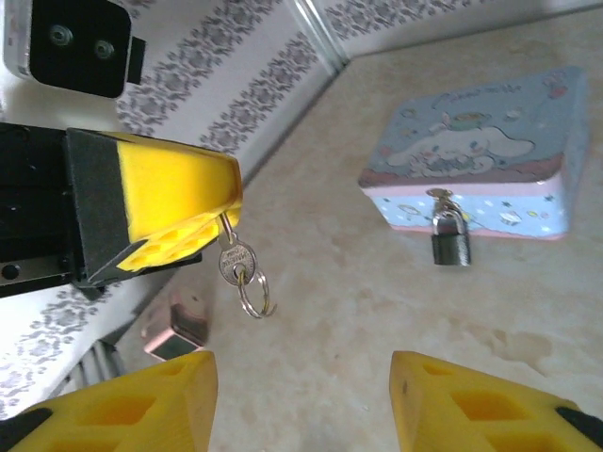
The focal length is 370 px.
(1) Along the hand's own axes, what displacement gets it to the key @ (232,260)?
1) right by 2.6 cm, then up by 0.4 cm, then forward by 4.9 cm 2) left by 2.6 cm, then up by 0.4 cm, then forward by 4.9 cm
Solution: 2)
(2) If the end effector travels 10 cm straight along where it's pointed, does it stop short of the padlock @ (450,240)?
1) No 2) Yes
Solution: 2)
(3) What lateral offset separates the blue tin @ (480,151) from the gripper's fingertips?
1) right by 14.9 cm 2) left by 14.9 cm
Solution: 1)
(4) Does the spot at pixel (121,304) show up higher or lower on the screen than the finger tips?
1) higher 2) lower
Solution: 1)
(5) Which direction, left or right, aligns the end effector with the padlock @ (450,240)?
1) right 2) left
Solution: 1)
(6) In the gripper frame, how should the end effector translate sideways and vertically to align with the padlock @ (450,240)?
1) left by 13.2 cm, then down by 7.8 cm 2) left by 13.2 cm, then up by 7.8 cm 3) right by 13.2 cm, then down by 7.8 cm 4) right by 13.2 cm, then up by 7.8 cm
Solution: 3)
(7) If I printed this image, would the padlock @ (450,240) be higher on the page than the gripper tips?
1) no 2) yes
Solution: 2)
